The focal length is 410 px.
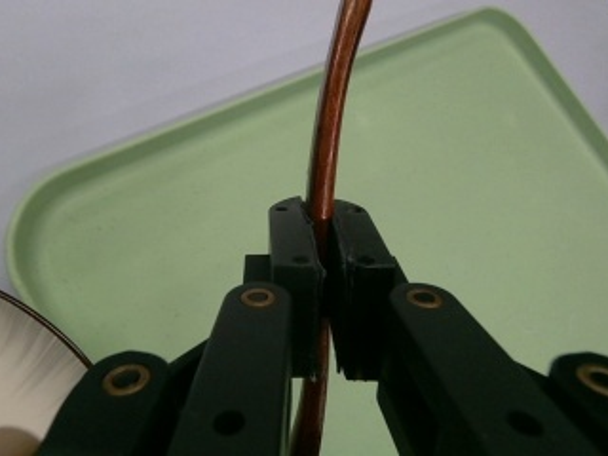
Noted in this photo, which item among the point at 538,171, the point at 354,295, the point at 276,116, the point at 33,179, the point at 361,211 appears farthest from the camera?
the point at 538,171

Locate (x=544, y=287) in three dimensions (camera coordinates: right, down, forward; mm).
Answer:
(148, 37, 265)

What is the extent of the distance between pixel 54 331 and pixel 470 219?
22.5cm

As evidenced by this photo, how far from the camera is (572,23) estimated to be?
0.397m

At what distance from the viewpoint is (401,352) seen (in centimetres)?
7.1

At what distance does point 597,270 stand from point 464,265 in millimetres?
118

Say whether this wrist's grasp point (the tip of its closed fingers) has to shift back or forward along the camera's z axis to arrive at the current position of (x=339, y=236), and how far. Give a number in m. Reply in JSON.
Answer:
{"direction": "back", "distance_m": 0.020}

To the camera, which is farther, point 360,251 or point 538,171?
point 538,171

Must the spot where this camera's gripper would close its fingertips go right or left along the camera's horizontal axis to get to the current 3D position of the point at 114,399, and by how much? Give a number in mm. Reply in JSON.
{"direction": "left", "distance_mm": 27}

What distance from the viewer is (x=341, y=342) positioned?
85 mm

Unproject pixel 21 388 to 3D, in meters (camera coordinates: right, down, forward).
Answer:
(-0.092, 0.052, 0.127)

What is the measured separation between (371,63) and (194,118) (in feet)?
0.416

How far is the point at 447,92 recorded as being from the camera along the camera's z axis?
28.4 cm

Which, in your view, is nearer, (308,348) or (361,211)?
(308,348)

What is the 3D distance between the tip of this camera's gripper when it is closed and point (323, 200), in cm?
1.5

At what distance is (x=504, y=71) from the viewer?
1.053 ft

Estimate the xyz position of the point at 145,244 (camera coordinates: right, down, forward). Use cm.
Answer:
(-6.7, 0.7, 17.0)

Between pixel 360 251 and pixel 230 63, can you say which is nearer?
pixel 360 251

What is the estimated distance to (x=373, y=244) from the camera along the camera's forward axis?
90 mm

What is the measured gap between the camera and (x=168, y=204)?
179 millimetres

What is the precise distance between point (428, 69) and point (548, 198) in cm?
12.1

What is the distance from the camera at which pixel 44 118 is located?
6.69 inches

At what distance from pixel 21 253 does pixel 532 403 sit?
0.159m

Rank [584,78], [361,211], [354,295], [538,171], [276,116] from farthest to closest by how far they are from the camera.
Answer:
[584,78]
[538,171]
[276,116]
[361,211]
[354,295]

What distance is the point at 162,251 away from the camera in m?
0.172

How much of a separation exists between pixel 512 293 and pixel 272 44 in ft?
0.663

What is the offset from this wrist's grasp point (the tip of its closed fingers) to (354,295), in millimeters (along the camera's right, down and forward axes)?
(8, 11, -30)
